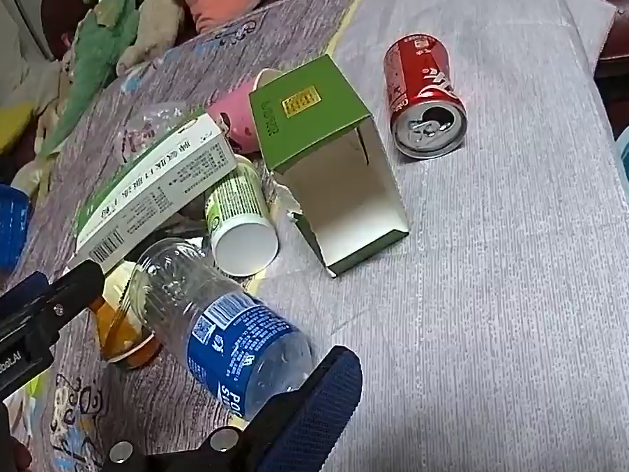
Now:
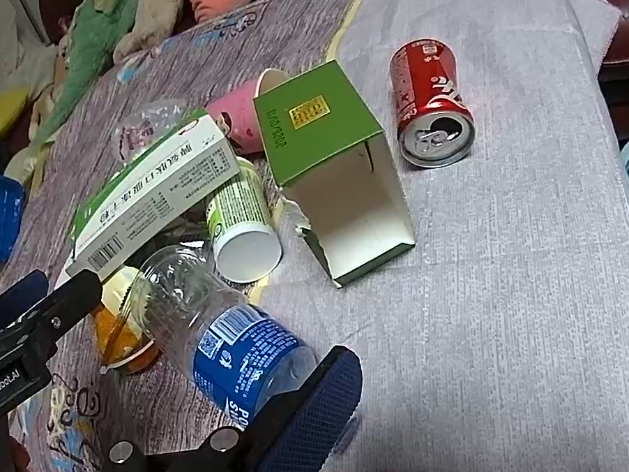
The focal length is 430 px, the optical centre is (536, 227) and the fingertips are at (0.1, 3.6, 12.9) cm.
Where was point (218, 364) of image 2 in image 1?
[210, 349]
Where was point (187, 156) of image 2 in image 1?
[185, 151]
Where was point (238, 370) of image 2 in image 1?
[230, 354]
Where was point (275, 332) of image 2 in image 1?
[268, 318]
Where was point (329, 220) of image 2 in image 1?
[324, 212]
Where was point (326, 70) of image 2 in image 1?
[319, 63]
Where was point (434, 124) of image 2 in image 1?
[425, 114]
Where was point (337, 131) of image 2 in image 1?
[328, 118]
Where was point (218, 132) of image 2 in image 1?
[216, 129]
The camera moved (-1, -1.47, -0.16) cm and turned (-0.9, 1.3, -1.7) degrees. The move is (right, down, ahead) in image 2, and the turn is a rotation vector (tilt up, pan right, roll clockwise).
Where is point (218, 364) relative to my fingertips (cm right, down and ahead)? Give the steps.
Match in image 1: (210, 349)
Lens distortion: too large to triangulate
Depth: about 16.3 cm
Right of the camera: about -15.9 cm
Down from the camera: about 6.9 cm
From the fingertips = (right, down, depth) - fingertips = (-15.9, 6.9, 16.3) - (0.1, 3.6, 12.9) = (-16.0, 3.3, 3.4) cm
Between the fingers? no
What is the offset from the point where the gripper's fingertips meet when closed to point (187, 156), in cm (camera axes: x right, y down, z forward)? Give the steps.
Match in image 1: (185, 151)
Lens distortion: too large to triangulate
Depth: about 21.0 cm
Right of the camera: about -22.9 cm
Down from the camera: about -4.7 cm
From the fingertips = (right, down, depth) - fingertips = (-22.9, -4.7, 21.0) - (0.1, 3.6, 12.9) = (-23.0, -8.3, 8.1) cm
Between the fingers? no
